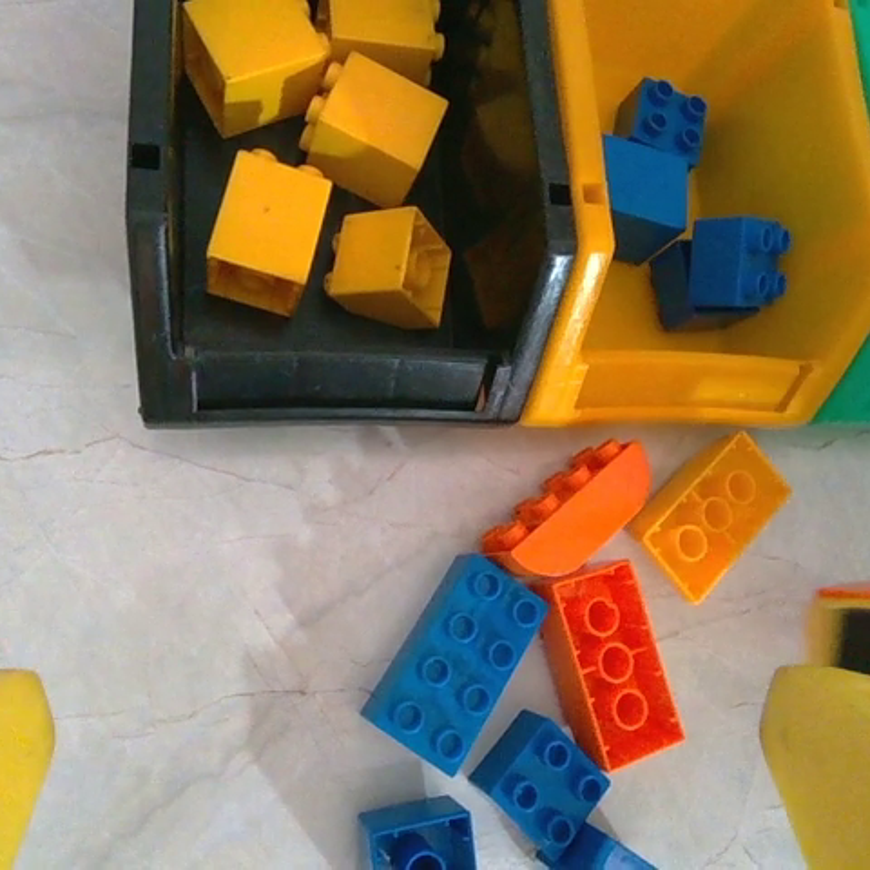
gripper proximity winner the yellow brick at <376, 122> vs the yellow container at <791, 149>: The yellow brick
the blue lego at <435, 696> from gripper fingertips: 14 centimeters
